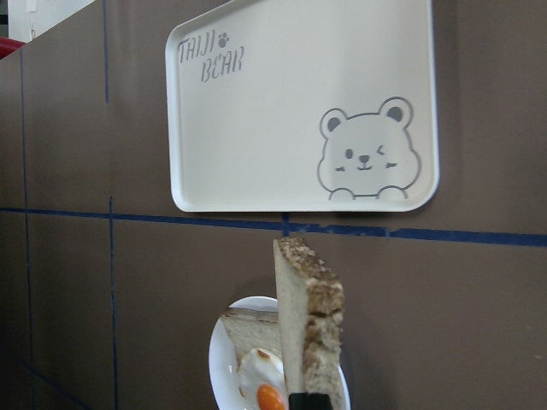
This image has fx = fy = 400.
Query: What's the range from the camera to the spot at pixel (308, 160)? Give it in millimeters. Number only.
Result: 448
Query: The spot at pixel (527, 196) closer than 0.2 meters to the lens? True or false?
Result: False.
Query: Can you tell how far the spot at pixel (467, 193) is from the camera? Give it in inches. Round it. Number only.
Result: 14
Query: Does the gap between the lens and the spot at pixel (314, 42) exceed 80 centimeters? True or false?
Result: False.
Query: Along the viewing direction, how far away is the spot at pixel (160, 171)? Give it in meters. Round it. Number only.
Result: 0.63
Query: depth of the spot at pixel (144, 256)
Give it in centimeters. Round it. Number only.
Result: 66
